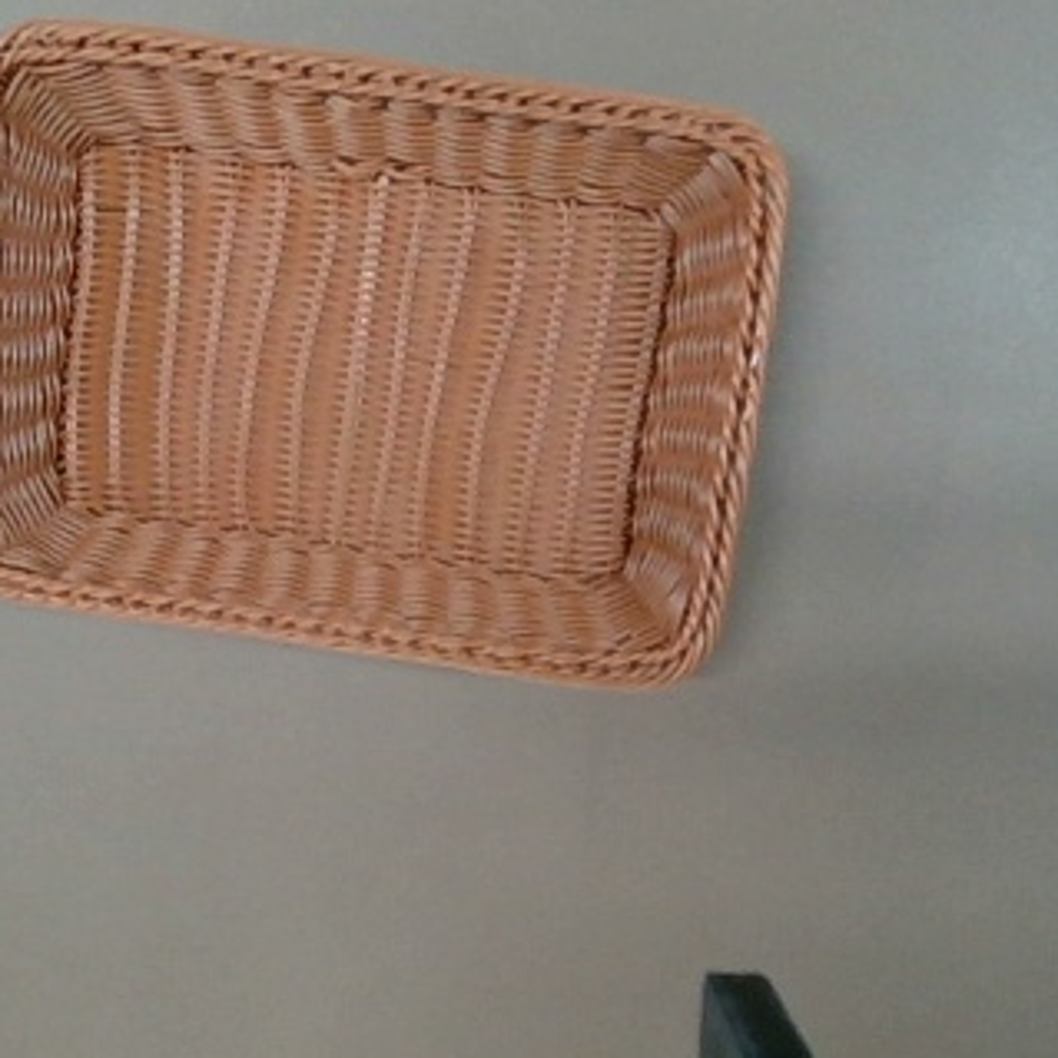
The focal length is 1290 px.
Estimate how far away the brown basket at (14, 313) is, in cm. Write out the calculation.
Physical span ≈ 24.3 cm
Edges: (311, 641), (389, 69)
Apparent span = √((389 - 311)² + (641 - 69)²) = 577 px
Depth = focal length × physical span / apparent span = 1290 × 24.3 / 577 = 54.3 cm
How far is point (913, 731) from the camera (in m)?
0.62
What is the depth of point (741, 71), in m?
0.58
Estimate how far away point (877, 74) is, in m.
0.58
